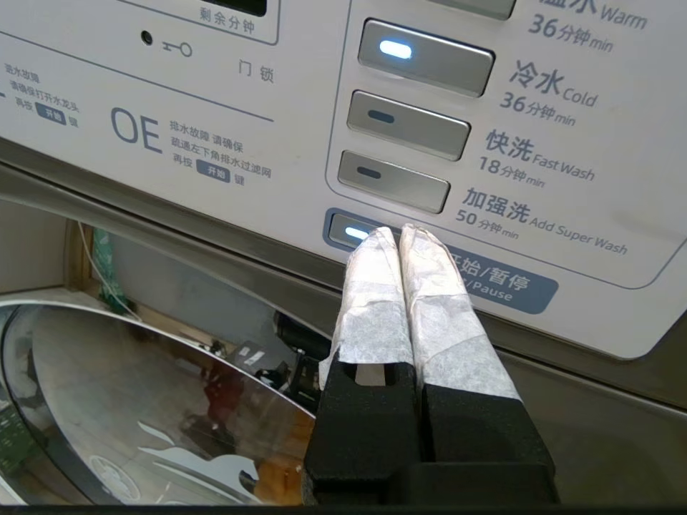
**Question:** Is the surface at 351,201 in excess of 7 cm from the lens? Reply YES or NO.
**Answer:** YES

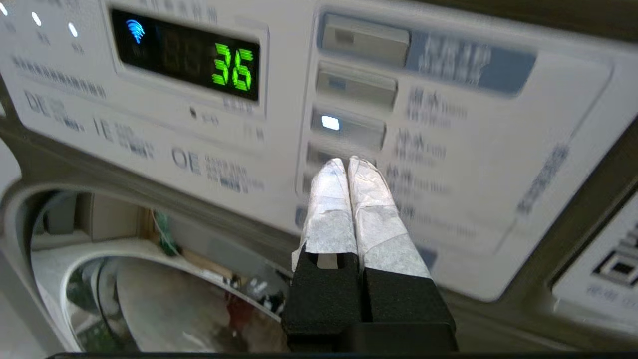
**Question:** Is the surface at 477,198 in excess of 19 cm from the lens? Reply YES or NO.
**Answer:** NO

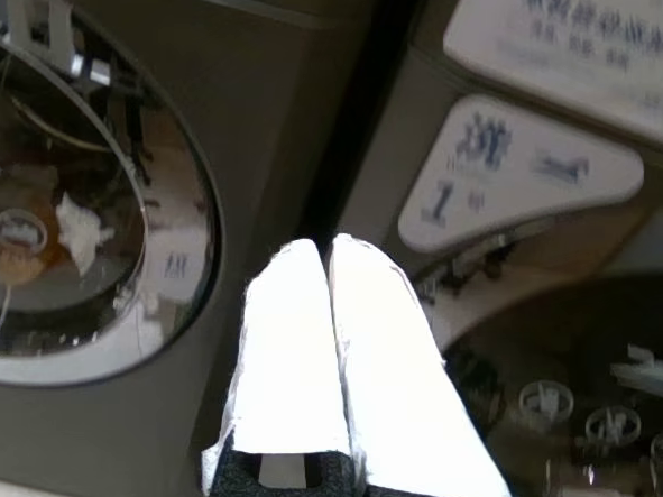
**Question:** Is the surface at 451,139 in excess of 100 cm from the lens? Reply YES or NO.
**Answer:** NO

